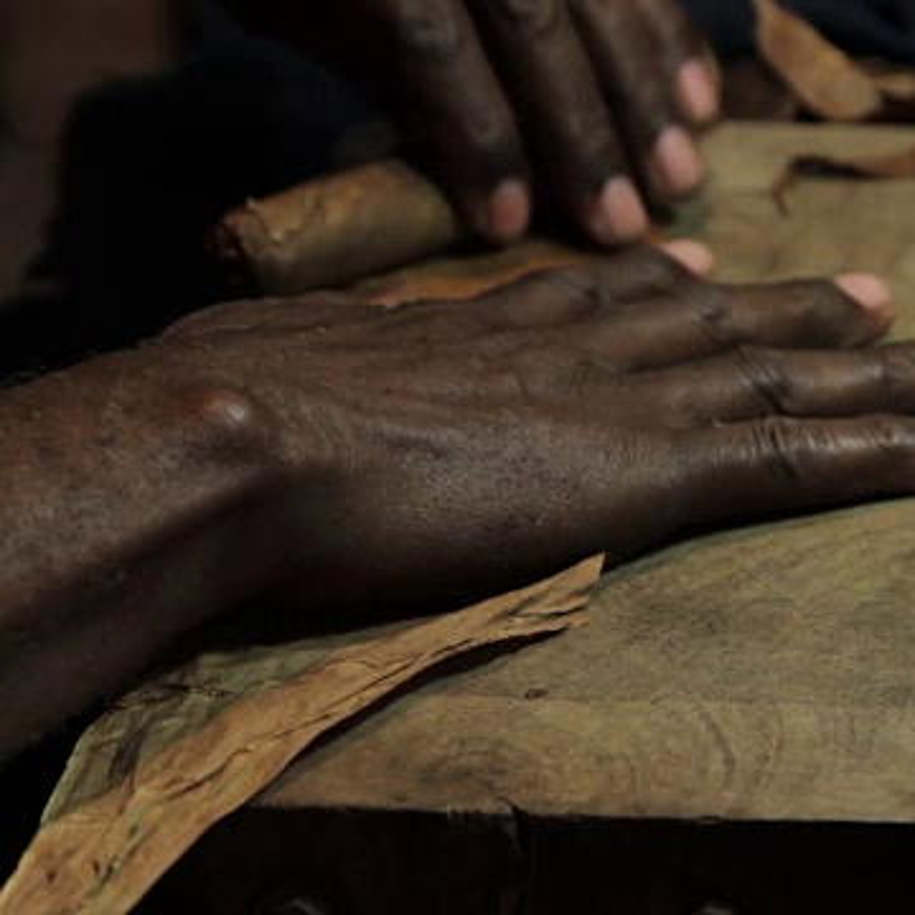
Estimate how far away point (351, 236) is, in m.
0.93
